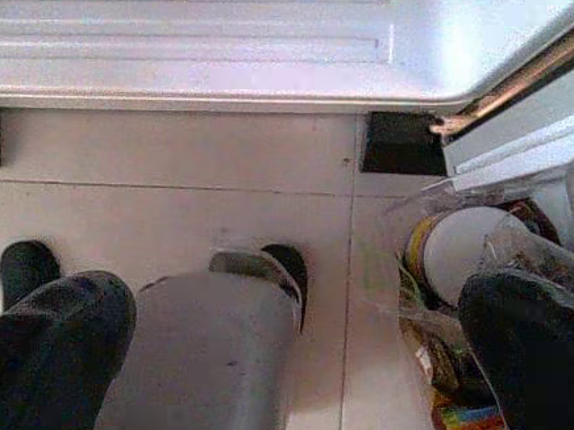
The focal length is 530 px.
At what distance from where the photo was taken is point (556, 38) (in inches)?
13.24

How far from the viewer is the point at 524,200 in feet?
1.367

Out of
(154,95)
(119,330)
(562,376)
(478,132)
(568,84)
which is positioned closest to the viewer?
(562,376)

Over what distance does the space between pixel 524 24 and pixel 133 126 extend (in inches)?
16.91

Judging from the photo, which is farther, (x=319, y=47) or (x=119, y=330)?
(x=319, y=47)

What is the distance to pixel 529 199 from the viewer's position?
0.413 meters

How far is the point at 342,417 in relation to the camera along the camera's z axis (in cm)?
62.7

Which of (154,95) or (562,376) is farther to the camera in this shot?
(154,95)

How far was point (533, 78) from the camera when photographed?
1.235 ft

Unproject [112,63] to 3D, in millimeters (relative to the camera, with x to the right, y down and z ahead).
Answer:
(-179, -154, 543)

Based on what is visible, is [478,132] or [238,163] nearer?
[478,132]

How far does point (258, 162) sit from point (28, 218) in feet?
0.938

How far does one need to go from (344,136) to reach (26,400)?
1.902 feet

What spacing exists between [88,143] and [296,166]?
9.78 inches

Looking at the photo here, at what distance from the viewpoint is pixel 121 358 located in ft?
0.329

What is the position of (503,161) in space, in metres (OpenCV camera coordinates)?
(0.162, -0.040, 0.407)

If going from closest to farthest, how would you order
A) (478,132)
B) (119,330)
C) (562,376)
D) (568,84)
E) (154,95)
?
(562,376) < (119,330) < (568,84) < (478,132) < (154,95)

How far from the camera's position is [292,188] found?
0.627 m

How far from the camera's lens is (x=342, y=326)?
0.629 m

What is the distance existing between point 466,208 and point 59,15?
44.2 cm

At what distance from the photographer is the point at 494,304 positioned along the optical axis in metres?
0.092

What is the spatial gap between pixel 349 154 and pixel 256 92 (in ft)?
0.476

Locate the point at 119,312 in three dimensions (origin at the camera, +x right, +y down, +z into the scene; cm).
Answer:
(-3.1, 1.8, 9.7)
